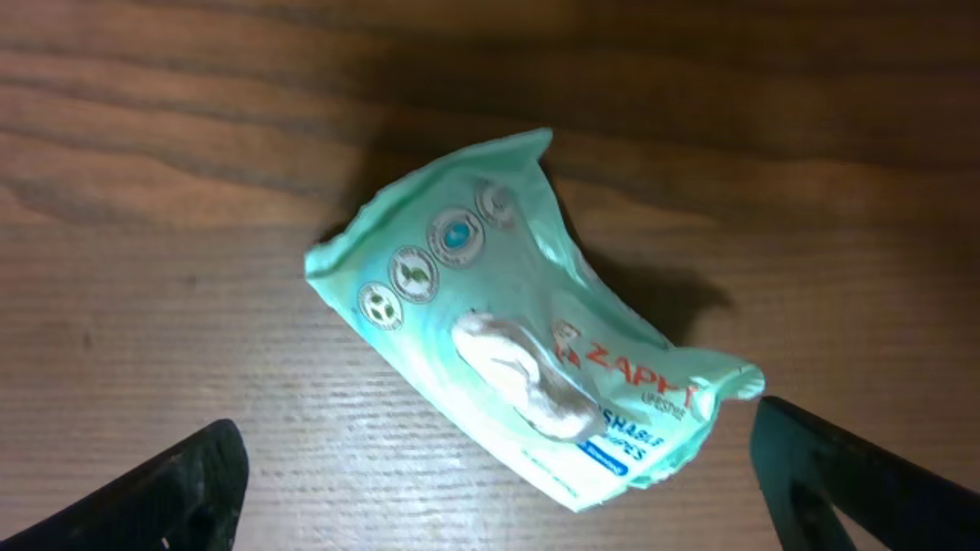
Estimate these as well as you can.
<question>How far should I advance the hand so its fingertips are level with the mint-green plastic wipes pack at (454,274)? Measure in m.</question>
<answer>Approximately 0.037 m</answer>
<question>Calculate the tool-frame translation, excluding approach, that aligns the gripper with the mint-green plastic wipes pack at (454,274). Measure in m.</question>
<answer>0.008 m to the left; 0.021 m up</answer>
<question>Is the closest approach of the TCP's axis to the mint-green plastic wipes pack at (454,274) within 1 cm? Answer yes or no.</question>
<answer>No</answer>
